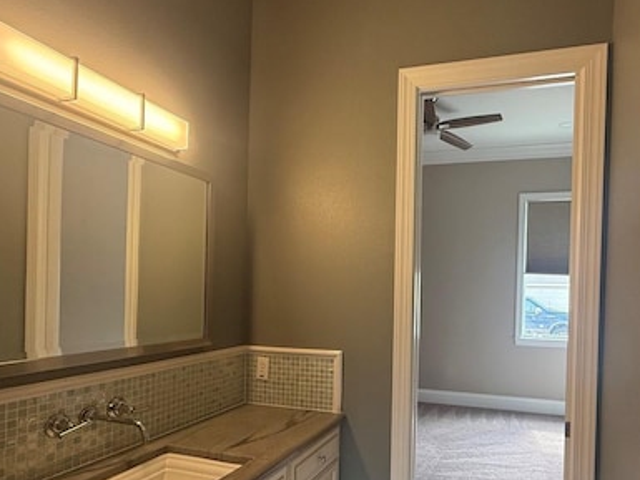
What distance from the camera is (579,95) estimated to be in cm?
170

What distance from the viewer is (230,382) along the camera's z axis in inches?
83.3

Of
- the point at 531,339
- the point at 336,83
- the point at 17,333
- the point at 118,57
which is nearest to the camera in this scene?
the point at 17,333

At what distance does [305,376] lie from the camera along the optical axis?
209 cm

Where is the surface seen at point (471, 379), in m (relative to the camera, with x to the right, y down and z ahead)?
(1.81, 1.67, 4.94)

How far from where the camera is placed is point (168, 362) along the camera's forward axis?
181 centimetres

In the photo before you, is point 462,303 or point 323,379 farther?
point 462,303

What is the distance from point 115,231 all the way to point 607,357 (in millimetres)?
1805

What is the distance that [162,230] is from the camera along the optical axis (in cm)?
189

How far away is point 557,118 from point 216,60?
3.16 meters

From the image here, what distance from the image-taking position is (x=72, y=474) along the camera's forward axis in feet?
4.60

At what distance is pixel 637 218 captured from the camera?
45.9 inches

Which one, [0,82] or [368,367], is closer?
[0,82]

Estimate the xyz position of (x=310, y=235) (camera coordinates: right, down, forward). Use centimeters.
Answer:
(-3, -1, 218)

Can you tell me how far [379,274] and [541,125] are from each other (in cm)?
315

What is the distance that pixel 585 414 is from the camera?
151 cm

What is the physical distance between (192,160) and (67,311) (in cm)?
81

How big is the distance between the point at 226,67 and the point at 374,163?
0.82m

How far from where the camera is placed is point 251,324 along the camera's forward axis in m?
2.27

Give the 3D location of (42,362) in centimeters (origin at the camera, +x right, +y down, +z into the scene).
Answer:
(-78, 37, 142)

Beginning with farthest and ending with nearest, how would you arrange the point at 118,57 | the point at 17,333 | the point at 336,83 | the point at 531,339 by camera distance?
1. the point at 531,339
2. the point at 336,83
3. the point at 118,57
4. the point at 17,333

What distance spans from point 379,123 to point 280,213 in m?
0.63

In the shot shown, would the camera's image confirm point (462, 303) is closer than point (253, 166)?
No
